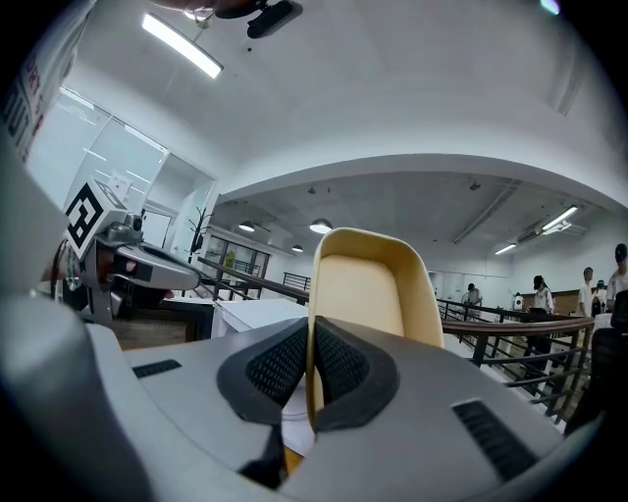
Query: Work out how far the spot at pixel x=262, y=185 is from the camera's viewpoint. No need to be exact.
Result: 186 centimetres.
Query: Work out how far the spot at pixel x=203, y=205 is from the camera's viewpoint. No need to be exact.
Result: 203 centimetres.
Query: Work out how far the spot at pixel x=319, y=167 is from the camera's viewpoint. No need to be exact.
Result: 134 centimetres.
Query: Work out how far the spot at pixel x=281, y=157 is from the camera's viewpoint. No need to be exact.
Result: 174 centimetres.
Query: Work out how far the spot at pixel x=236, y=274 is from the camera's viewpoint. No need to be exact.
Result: 152 centimetres.
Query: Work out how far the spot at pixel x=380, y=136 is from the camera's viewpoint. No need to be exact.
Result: 110 centimetres.
